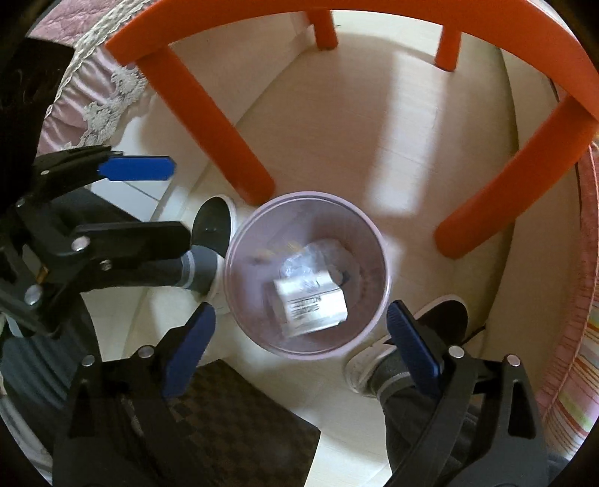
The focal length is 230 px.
Prompt: If I'm looking through this camera, how far away is the spot at (400, 366), in cm?
Response: 29.2

Prompt: If I'm looking through this camera, how far away is the person wore grey socks at (200, 268), in cm?
Response: 39.3

Prompt: If I'm looking through this camera, how far away is the spot at (468, 293), in cm?
Response: 38.6

